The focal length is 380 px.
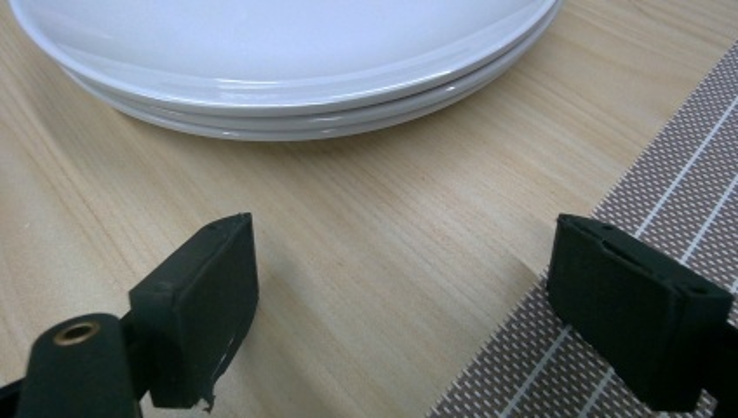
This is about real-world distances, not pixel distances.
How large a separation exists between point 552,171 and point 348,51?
3.40 inches

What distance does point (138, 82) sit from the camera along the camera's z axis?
0.10 m

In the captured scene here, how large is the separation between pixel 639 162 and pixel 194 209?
143mm

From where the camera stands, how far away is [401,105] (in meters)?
0.11

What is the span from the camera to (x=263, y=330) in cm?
9.9

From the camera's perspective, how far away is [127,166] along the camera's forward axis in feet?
0.41

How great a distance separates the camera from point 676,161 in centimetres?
12.3

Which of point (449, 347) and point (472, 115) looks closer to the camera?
point (449, 347)

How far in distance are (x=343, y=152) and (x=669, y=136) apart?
4.35 inches

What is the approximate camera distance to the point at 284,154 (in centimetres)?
12.6

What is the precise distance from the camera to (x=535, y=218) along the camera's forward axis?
0.373ft

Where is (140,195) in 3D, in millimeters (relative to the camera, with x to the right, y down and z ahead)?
(-72, -4, 119)

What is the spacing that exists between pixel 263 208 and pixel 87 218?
5.4 centimetres

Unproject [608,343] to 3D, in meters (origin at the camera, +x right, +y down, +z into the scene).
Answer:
(0.045, 0.025, 0.070)

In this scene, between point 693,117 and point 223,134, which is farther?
point 693,117

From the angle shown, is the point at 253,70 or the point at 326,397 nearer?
the point at 326,397

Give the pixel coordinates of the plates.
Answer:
(288, 79)

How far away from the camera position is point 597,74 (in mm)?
144
